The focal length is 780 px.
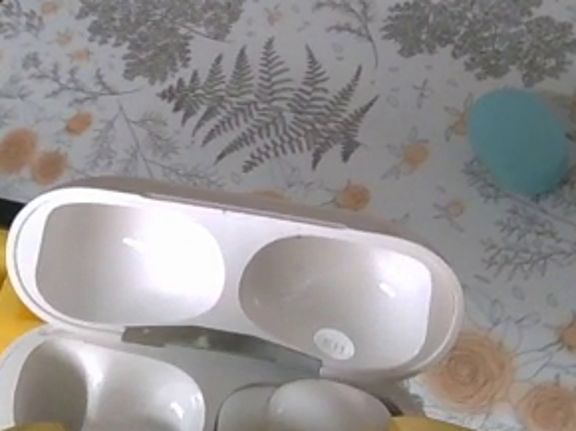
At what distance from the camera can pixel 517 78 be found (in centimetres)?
45.6

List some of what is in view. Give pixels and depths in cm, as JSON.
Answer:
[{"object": "teal earbud", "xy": [517, 138], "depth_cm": 41.0}]

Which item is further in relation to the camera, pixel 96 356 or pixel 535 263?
pixel 535 263

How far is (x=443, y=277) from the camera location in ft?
0.331

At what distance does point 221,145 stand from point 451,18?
16.6 cm

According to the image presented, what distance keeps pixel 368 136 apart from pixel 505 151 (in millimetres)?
89

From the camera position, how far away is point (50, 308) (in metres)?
0.103

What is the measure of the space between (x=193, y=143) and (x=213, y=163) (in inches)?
0.95

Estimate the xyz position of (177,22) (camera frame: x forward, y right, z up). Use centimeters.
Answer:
(57.0, -8.3, 14.5)

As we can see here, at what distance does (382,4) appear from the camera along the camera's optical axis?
1.687 feet

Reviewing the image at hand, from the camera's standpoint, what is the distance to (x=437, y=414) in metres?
0.386

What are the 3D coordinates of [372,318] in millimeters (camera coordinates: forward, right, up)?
(107, 11, -14)

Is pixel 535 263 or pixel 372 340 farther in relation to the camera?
pixel 535 263

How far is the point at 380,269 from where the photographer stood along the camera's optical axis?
0.103 meters

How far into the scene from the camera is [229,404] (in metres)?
0.101

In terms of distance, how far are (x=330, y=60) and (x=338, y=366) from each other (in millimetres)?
418

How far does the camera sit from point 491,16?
48.1cm

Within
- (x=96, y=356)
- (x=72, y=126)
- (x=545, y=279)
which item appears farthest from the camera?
(x=72, y=126)
